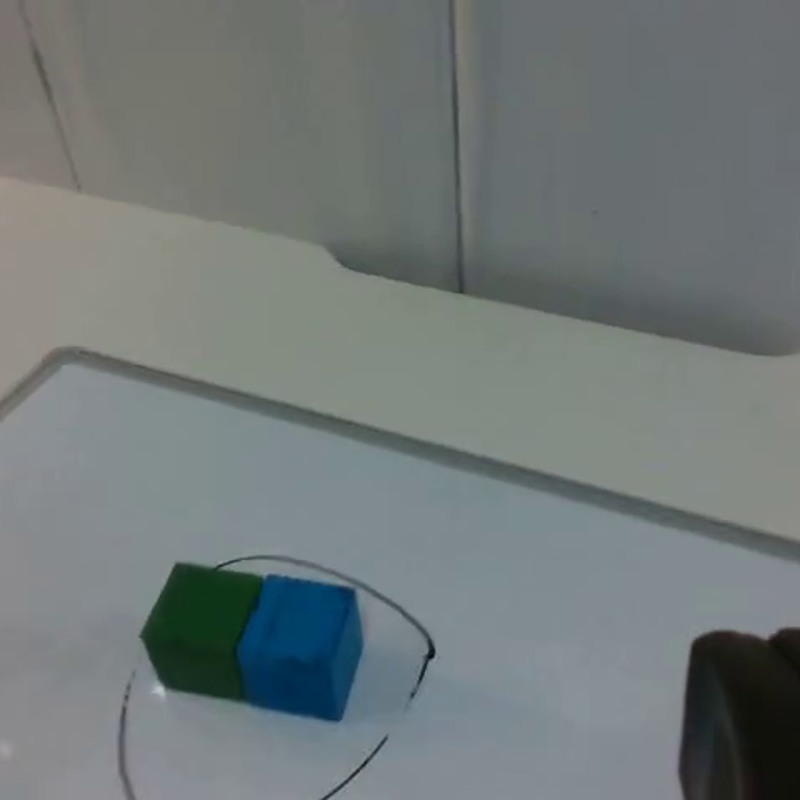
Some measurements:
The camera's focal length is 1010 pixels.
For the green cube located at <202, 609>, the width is 48 millimeters.
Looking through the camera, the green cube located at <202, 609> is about 514 millimeters away.
